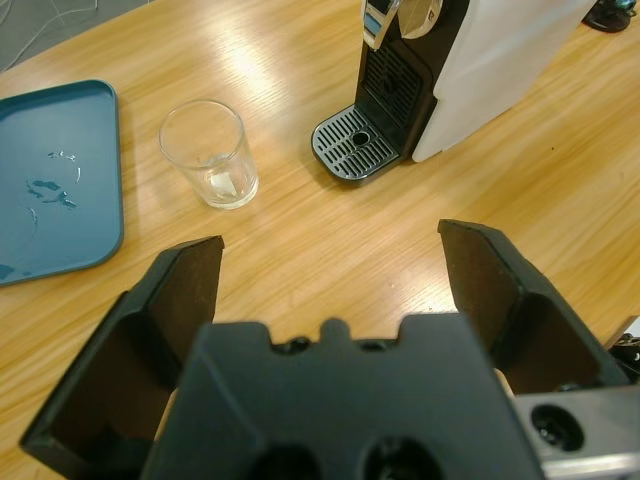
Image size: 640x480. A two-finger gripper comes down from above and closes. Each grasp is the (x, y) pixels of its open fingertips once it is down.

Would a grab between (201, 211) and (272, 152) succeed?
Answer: No

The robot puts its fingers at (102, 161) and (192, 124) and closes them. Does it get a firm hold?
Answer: No

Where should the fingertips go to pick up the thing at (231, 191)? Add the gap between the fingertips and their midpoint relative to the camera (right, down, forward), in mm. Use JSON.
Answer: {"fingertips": [[162, 165], [251, 128]], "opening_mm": 90, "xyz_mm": [-113, -107, 283]}

